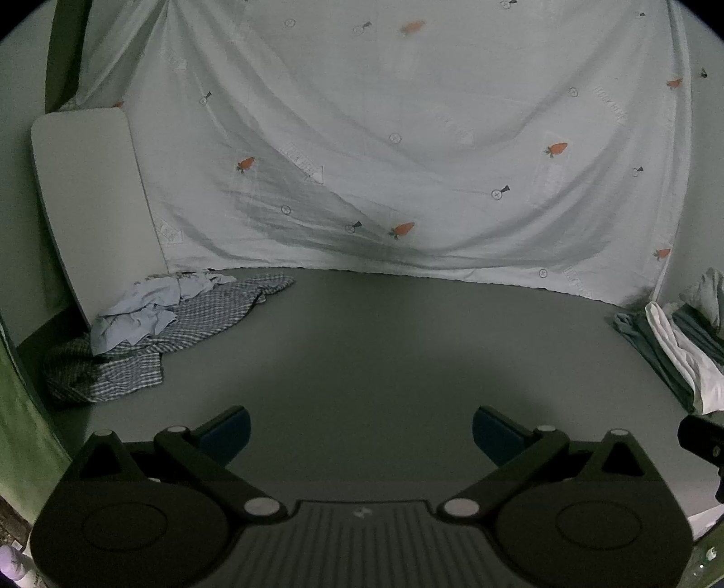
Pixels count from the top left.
Looking at the spot at pixel (276, 273) and the spot at pixel (204, 348), the one further back is the spot at pixel (276, 273).
In the comparison between the spot at pixel (297, 466) and the spot at pixel (135, 330), the closer to the camera is the spot at pixel (297, 466).
The estimated depth of the spot at pixel (517, 102) from the camera is 66.7 centimetres.
The spot at pixel (281, 76) lies at roughly 70.8 centimetres from the camera.
Looking through the camera, the spot at pixel (279, 109) is about 75.4 centimetres away.
A straight line from the spot at pixel (135, 330) to the spot at pixel (281, 76) would be 74.2 centimetres long.
